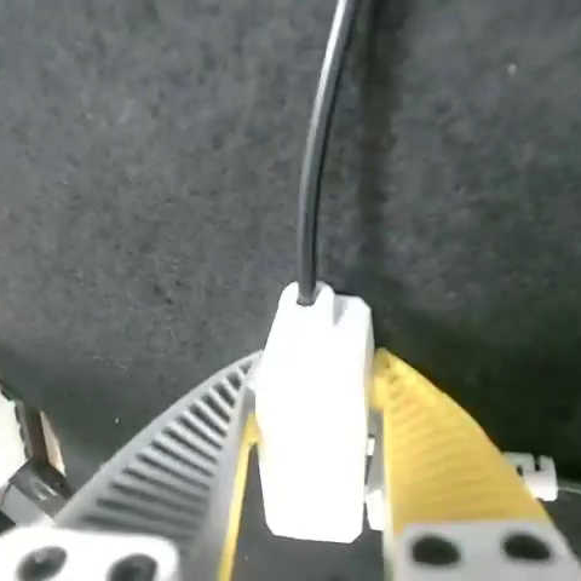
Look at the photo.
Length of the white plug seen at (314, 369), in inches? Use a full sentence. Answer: The longest visible dimension of the white plug seen at (314, 369) is 2.2 in.
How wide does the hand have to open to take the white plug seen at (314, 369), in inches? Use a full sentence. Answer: To grasp the white plug seen at (314, 369), the gripper must open about 0.9 in.
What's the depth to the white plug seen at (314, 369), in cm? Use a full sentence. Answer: From where the picture was taken, the white plug seen at (314, 369) is about 10.6 cm away.
